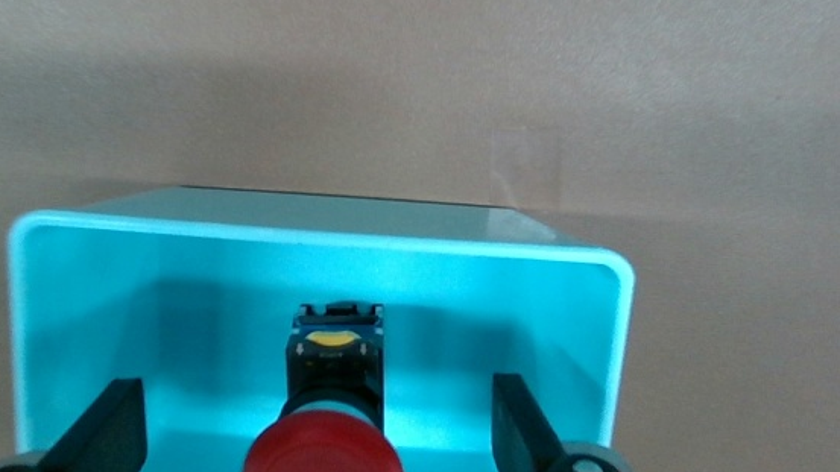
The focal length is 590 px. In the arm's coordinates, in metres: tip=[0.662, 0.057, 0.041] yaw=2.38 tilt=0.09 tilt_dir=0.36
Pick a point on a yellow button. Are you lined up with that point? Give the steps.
Yellow button: pixel (331, 339)
Where the gripper would land: (321, 389)
Offset right in the picture ≈ 0.002 m
Offset up in the picture ≈ 0.013 m
Picture right, in the arm's axes = (cos(yaw), sin(yaw)) = (cos(2.38), sin(2.38)) = (-0.724, 0.690)
Picture up, in the arm's axes = (-sin(yaw), cos(yaw)) = (-0.690, -0.724)
Move = offset right × picture right + offset up × picture up = 0.002 × (-0.724, 0.690) + 0.013 × (-0.690, -0.724) = (-0.010, -0.008) m
Goal = tip + move = (0.662, 0.057) + (-0.010, -0.008) = (0.652, 0.049) m
Length of the move = √((-0.010)² + (-0.008)²) = 0.013 m
Lined up (within 0.02 m)? 0.013 < 0.02, so yes
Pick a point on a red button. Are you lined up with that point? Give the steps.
Red button: pixel (321, 468)
Where the gripper would land: (321, 389)
Offset right in the picture ≈ 0.002 m
Offset up in the picture ≈ -0.002 m
Picture right, in the arm's axes = (cos(yaw), sin(yaw)) = (cos(2.38), sin(2.38)) = (-0.724, 0.690)
Picture up, in the arm's axes = (-sin(yaw), cos(yaw)) = (-0.690, -0.724)
Move = offset right × picture right + offset up × picture up = 0.002 × (-0.724, 0.690) + (-0.002) × (-0.690, -0.724) = (0.000, 0.003) m
Goal = tip + move = (0.662, 0.057) + (0.000, 0.003) = (0.662, 0.060) m
Length of the move = √(0.000² + 0.003²) = 0.003 m
Lined up (within 0.02 m)? 0.003 < 0.02, so yes
